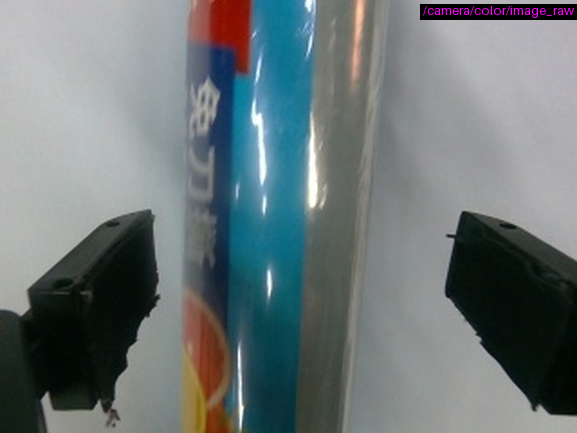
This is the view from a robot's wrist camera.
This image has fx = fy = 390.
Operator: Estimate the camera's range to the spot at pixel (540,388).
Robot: approx. 76 millimetres
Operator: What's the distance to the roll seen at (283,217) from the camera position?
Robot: approx. 91 millimetres
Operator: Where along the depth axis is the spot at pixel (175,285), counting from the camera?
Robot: approx. 160 millimetres
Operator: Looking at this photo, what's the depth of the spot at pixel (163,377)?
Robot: approx. 165 millimetres
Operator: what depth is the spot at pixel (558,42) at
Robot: approx. 179 millimetres
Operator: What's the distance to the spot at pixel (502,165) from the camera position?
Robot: approx. 183 millimetres
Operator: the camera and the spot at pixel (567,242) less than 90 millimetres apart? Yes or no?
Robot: no
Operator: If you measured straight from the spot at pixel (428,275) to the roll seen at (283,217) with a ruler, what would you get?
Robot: approx. 117 millimetres
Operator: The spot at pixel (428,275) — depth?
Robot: approx. 184 millimetres
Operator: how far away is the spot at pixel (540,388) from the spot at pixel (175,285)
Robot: approx. 126 millimetres
